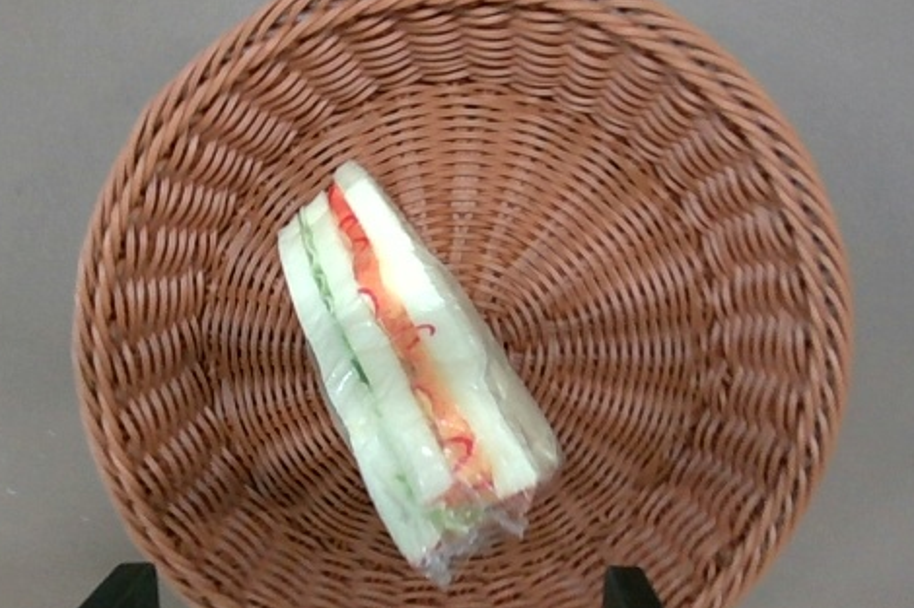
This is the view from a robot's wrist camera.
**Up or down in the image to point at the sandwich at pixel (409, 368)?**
Up.

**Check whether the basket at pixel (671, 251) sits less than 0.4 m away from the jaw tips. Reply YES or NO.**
YES.

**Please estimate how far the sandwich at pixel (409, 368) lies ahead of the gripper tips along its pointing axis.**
0.078 m.

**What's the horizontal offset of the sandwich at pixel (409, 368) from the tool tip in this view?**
0.002 m to the right.

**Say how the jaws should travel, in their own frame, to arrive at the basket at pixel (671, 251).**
0.108 m to the right, 0.062 m up, 0.162 m forward.

